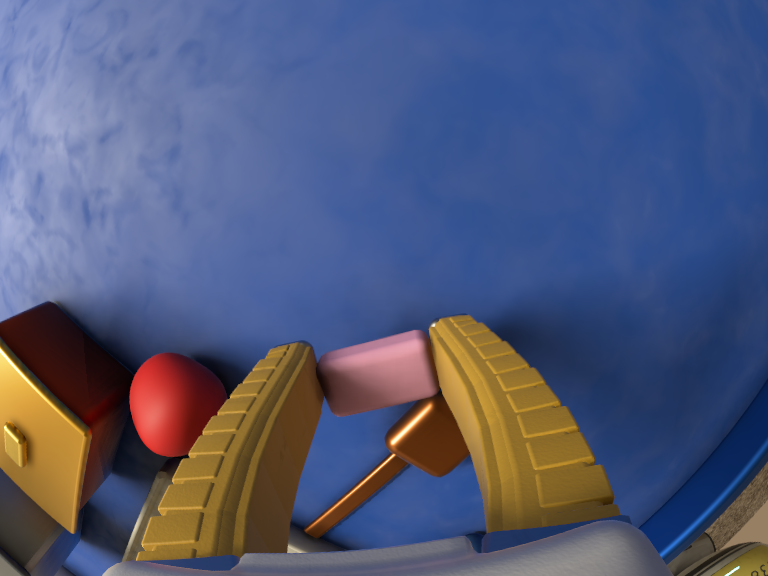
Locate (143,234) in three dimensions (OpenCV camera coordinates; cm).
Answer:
(-14.1, -3.1, 19.4)

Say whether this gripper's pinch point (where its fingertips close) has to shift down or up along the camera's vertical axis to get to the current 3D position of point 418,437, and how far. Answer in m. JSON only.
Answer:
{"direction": "down", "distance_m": 0.048}

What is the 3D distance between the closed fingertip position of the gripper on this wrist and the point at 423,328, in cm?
4.7

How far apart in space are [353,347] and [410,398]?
33 millimetres

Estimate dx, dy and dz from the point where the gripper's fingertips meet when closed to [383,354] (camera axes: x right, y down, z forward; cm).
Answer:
(0.4, -0.6, -1.2)

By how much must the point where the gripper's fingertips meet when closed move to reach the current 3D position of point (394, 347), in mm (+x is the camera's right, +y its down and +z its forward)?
(8, -9, -12)

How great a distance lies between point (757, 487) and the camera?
132.5cm

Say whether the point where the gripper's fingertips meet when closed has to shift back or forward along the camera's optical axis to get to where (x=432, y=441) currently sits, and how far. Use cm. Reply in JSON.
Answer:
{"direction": "forward", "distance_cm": 3.1}

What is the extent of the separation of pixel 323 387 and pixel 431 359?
4.7cm

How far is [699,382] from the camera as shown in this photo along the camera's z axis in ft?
0.697

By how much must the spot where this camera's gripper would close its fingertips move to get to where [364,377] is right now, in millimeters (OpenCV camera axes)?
(-4, 4, -11)

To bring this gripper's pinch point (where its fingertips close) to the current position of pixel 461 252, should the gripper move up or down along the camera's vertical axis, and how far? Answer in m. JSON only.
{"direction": "up", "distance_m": 0.051}

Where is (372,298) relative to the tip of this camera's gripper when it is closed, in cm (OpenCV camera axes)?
(-0.2, -2.7, 3.5)

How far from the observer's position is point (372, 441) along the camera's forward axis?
8.83 inches

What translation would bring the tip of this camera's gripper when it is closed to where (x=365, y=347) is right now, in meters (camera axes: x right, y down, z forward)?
(-0.004, -0.008, -0.005)

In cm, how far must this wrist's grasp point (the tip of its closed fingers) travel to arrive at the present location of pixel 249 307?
8.3

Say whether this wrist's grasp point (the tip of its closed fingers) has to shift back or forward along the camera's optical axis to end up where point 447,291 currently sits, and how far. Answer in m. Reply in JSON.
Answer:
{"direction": "forward", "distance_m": 0.033}

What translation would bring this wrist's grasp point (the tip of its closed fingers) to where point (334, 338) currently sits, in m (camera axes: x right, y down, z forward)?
(-0.023, -0.005, 0.042)

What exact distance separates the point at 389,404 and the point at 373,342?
0.027 m

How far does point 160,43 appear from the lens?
0.538 feet
